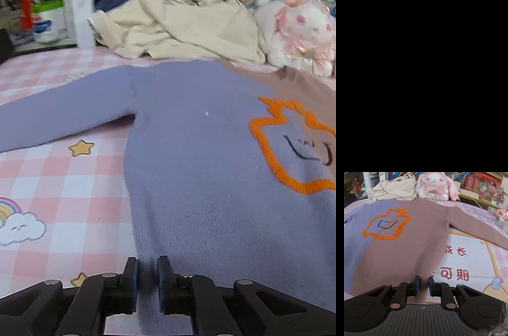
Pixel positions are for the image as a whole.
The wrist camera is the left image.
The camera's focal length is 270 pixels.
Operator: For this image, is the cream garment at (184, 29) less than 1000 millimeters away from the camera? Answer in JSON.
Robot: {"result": true}
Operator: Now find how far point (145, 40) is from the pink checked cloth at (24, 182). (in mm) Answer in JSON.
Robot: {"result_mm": 343}
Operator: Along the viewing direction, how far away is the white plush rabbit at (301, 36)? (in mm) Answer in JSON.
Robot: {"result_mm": 424}
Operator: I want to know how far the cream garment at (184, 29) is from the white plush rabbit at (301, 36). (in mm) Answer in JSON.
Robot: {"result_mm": 229}
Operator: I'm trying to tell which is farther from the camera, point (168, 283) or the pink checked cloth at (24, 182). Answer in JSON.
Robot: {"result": "pink checked cloth at (24, 182)"}
